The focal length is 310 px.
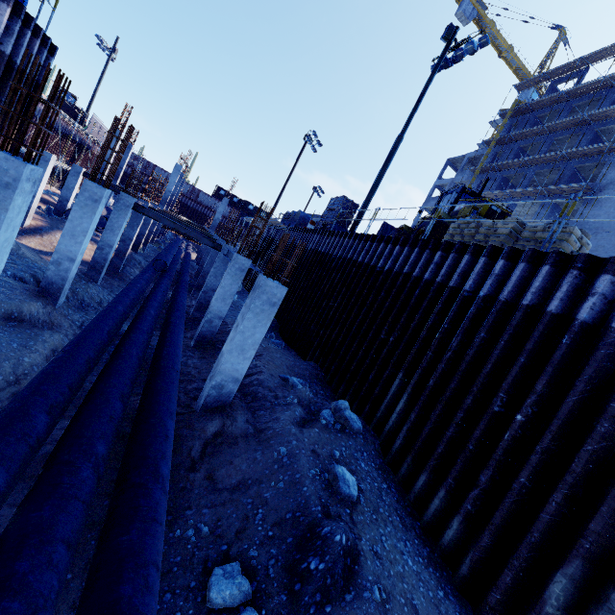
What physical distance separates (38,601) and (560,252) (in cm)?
879

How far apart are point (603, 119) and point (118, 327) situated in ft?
149

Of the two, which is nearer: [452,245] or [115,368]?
[115,368]

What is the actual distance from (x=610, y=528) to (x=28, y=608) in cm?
659

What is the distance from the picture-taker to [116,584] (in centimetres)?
282

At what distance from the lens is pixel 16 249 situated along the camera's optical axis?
38.8 ft

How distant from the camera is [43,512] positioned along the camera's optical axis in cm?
307

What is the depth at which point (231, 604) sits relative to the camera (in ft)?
13.4

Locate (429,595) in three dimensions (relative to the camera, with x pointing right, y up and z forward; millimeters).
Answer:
(1936, -4585, 4898)

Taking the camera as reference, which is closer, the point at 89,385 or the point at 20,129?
the point at 89,385

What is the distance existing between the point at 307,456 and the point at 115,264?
59.5ft

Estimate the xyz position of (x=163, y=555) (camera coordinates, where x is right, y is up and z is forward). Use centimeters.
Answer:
(-215, -372, 461)

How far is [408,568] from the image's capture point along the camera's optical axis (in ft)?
16.8

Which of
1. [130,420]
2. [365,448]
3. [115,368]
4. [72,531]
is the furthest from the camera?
[365,448]

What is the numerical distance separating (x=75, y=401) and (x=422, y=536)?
8.32 meters

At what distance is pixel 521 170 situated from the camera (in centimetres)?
3678

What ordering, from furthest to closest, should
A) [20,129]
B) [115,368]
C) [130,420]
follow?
[20,129], [130,420], [115,368]

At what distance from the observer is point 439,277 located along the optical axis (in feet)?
28.0

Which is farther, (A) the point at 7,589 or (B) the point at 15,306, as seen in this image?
(B) the point at 15,306

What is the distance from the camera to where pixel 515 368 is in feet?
19.5

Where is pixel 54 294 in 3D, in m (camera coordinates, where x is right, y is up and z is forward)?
(-8.09, 0.41, 9.83)

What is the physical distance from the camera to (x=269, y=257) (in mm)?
24984

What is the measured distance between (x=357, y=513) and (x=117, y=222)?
15.0m
